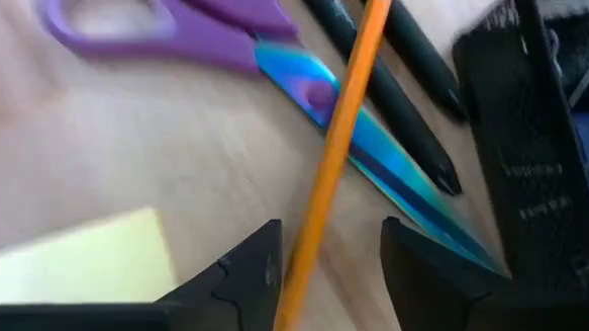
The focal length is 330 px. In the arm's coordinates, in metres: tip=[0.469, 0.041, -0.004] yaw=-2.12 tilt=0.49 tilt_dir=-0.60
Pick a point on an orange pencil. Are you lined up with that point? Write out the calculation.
Orange pencil: at (333, 162)
Where the gripper would land: (336, 237)
Error right in the picture ≈ -0.002 m
Error up in the picture ≈ 0.026 m
Picture right, in the arm's axes = (cos(yaw), sin(yaw)) = (cos(-2.12), sin(-2.12)) = (-0.522, -0.853)
Picture up, in the arm's axes = (-sin(yaw), cos(yaw)) = (0.853, -0.522)
Move = error right × picture right + error up × picture up = -0.002 × (-0.522, -0.853) + 0.026 × (0.853, -0.522) = (0.023, -0.012) m
Goal = tip + move = (0.469, 0.041) + (0.023, -0.012) = (0.492, 0.029) m
Length of the move = √(0.023² + (-0.012)²) = 0.026 m
Lined up (within 0.02 m)? 0.026 ≥ 0.02, so no
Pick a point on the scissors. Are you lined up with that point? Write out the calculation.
Scissors: at (237, 45)
Where the gripper would land: (336, 237)
Error right in the picture ≈ -0.036 m
Error up in the picture ≈ 0.069 m
Picture right, in the arm's axes = (cos(yaw), sin(yaw)) = (cos(-2.12), sin(-2.12)) = (-0.522, -0.853)
Picture up, in the arm's axes = (-sin(yaw), cos(yaw)) = (0.853, -0.522)
Move = error right × picture right + error up × picture up = -0.036 × (-0.522, -0.853) + 0.069 × (0.853, -0.522) = (0.078, -0.005) m
Goal = tip + move = (0.469, 0.041) + (0.078, -0.005) = (0.547, 0.036) m
Length of the move = √(0.078² + (-0.005)²) = 0.078 m
Lined up (within 0.02 m)? 0.078 ≥ 0.02, so no
